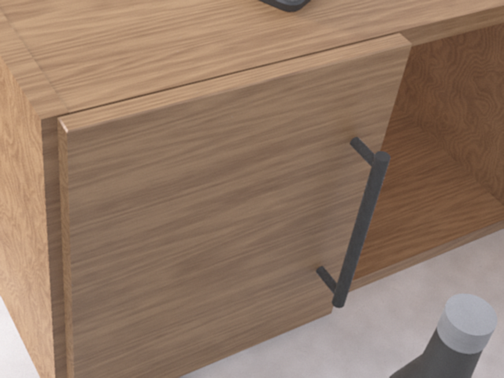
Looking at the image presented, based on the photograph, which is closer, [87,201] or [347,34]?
[87,201]

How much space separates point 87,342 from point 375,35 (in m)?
0.29

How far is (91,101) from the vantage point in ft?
1.58

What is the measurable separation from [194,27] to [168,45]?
0.03 meters

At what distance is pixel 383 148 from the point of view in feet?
3.03

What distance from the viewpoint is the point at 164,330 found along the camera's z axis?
0.64 m

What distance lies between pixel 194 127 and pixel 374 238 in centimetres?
35.8

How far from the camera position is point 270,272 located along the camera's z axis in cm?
66.4

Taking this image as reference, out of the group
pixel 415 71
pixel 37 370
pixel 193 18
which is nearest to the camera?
pixel 193 18

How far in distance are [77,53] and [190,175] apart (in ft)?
0.33

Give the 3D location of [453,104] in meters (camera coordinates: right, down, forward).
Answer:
(0.214, -0.090, 0.903)

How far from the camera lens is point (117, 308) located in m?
0.59

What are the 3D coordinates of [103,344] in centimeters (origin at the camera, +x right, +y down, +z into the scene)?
(-10.6, 11.1, 60.8)

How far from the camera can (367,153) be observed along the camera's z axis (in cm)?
59.4

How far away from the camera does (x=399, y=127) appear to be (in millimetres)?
956

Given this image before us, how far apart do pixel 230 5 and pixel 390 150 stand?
39.5 centimetres

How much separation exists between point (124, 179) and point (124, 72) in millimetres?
64

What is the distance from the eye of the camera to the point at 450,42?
88.1 cm

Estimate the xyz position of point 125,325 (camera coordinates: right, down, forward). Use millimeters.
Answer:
(-90, 97, 607)

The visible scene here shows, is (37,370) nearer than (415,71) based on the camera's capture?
Yes

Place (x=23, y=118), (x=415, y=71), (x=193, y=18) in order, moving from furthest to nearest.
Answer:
1. (x=415, y=71)
2. (x=193, y=18)
3. (x=23, y=118)

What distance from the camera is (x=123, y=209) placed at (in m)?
0.53

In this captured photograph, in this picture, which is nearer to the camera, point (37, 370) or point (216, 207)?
point (216, 207)
